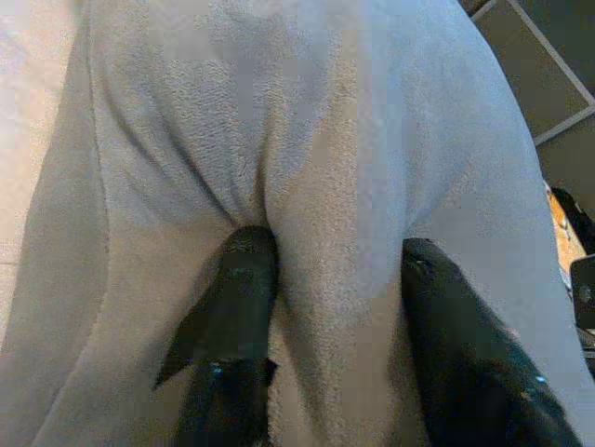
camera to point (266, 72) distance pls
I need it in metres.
0.091 metres
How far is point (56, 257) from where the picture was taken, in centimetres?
10.4 centimetres
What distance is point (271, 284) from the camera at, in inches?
3.1 inches
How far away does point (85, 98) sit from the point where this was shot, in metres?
0.102 metres
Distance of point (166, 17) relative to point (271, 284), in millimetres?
70 millimetres
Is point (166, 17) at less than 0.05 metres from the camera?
no
